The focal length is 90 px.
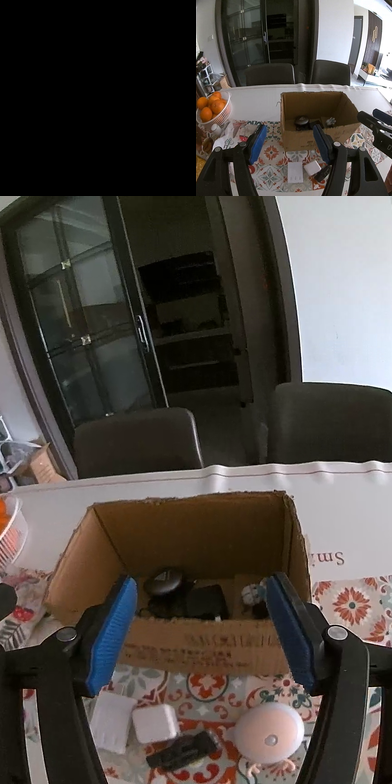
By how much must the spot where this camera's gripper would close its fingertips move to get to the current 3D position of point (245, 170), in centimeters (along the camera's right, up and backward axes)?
(-2.6, -0.8, 8.6)

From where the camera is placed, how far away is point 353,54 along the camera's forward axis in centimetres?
257.3

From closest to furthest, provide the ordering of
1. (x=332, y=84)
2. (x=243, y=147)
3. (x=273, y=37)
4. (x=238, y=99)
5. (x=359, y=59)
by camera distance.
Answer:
1. (x=243, y=147)
2. (x=238, y=99)
3. (x=332, y=84)
4. (x=359, y=59)
5. (x=273, y=37)

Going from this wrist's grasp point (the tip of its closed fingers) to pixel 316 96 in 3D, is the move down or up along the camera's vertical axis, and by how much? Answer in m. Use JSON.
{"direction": "up", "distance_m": 0.047}

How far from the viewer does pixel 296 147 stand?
251 mm

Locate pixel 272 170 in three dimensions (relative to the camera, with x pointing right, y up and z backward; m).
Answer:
(-0.068, -0.237, -0.230)

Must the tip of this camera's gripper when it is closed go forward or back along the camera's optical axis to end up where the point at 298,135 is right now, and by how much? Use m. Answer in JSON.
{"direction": "forward", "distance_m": 0.070}

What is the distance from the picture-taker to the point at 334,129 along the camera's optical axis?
0.648 feet

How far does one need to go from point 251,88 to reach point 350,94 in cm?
67.1

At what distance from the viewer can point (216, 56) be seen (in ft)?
3.442

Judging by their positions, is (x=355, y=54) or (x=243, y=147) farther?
(x=355, y=54)

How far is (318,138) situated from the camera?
90 mm

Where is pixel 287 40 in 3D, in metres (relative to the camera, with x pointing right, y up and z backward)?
(-0.188, 1.885, -2.620)

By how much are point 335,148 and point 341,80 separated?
32.41 inches

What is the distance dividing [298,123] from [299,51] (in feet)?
4.553

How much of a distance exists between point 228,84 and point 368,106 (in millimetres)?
2003

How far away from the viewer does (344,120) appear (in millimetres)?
303

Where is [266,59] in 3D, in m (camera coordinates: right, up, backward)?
(-0.429, 0.607, -1.342)

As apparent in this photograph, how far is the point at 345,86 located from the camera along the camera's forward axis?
0.613 m

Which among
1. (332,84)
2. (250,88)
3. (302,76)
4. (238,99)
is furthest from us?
(302,76)

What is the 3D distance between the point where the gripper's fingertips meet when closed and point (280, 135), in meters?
0.239

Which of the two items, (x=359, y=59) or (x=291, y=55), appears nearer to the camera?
(x=359, y=59)

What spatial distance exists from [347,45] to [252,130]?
5.283 ft

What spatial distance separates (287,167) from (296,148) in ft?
0.266

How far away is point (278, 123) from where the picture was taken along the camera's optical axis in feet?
1.248

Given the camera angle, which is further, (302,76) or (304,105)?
(302,76)

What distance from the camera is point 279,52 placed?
285.8 centimetres
